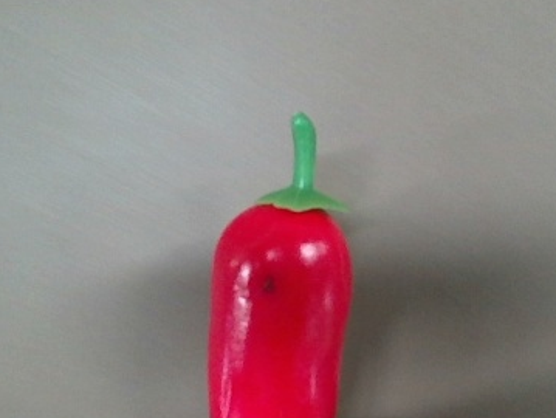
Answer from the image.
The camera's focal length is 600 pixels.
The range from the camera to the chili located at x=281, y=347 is 13 centimeters.
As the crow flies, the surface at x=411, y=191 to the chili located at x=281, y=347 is 6 centimeters.
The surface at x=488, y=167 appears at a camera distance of 17 centimeters.
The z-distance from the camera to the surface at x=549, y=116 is 17 centimeters.
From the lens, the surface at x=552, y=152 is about 17 centimeters away.
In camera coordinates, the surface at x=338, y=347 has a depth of 13 centimeters.
